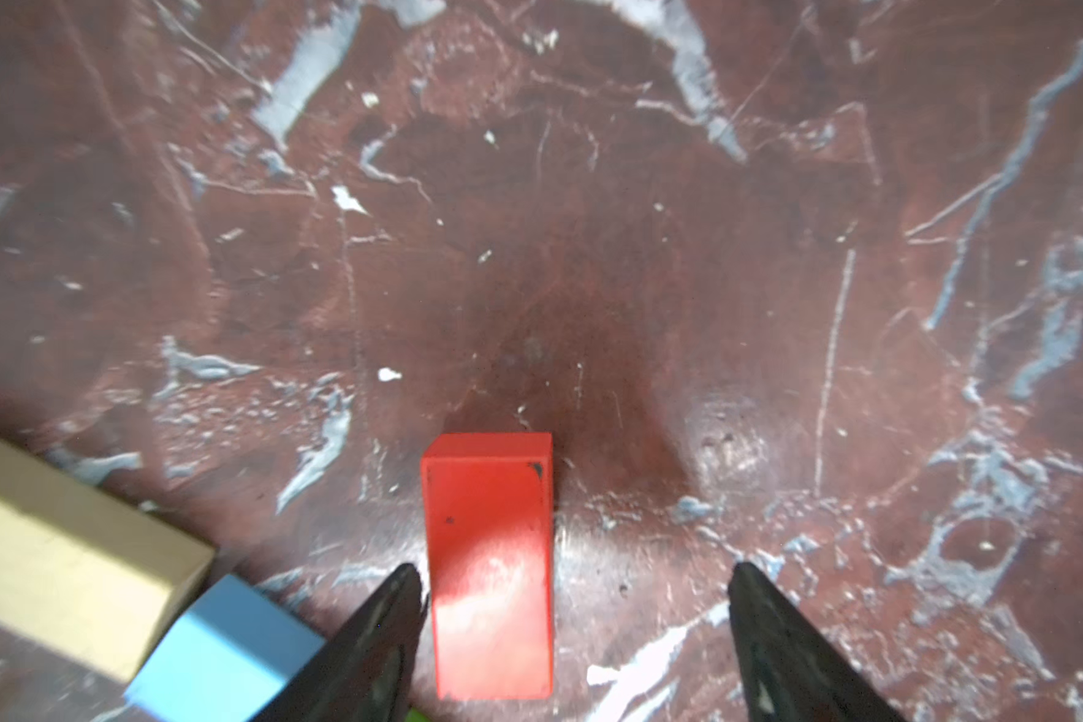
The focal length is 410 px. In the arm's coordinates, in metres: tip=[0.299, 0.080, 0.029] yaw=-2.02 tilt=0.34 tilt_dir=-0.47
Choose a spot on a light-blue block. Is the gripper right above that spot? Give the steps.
Light-blue block: at (230, 654)
Going straight down, the gripper lands at: (576, 535)
Offset right in the image ≈ -0.085 m
Offset up in the image ≈ -0.022 m
Image right, in the arm's axes = (cos(yaw), sin(yaw)) = (cos(-2.02), sin(-2.02)) = (-0.434, -0.901)
Image up, in the arm's axes = (-sin(yaw), cos(yaw)) = (0.901, -0.434)
Move = offset right × image right + offset up × image up = -0.085 × (-0.434, -0.901) + (-0.022) × (0.901, -0.434) = (0.017, 0.086) m
Target = tip + move = (0.299, 0.080) + (0.017, 0.086) = (0.316, 0.166) m
Length of the move = √(0.017² + 0.086²) = 0.088 m
Lined up (within 0.02 m)? 0.088 ≥ 0.02, so no
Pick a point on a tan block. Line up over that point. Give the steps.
Tan block: at (99, 575)
Going straight down, the gripper lands at: (576, 535)
Offset right in the image ≈ -0.113 m
Offset up in the image ≈ -0.001 m
Image right, in the arm's axes = (cos(yaw), sin(yaw)) = (cos(-2.02), sin(-2.02)) = (-0.434, -0.901)
Image up, in the arm's axes = (-sin(yaw), cos(yaw)) = (0.901, -0.434)
Move = offset right × image right + offset up × image up = -0.113 × (-0.434, -0.901) + (-0.001) × (0.901, -0.434) = (0.048, 0.102) m
Target = tip + move = (0.299, 0.080) + (0.048, 0.102) = (0.347, 0.182) m
Length of the move = √(0.048² + 0.102²) = 0.113 m
Lined up already (within 0.02 m)? 0.113 ≥ 0.02, so no
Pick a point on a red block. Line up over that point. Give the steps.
Red block: at (483, 472)
Going straight down, the gripper lands at: (576, 535)
Offset right in the image ≈ -0.021 m
Offset up in the image ≈ 0.023 m
Image right, in the arm's axes = (cos(yaw), sin(yaw)) = (cos(-2.02), sin(-2.02)) = (-0.434, -0.901)
Image up, in the arm's axes = (-sin(yaw), cos(yaw)) = (0.901, -0.434)
Move = offset right × image right + offset up × image up = -0.021 × (-0.434, -0.901) + 0.023 × (0.901, -0.434) = (0.030, 0.009) m
Target = tip + move = (0.299, 0.080) + (0.030, 0.009) = (0.329, 0.089) m
Length of the move = √(0.030² + 0.009²) = 0.031 m
Lined up already (within 0.02 m)? 0.031 ≥ 0.02, so no
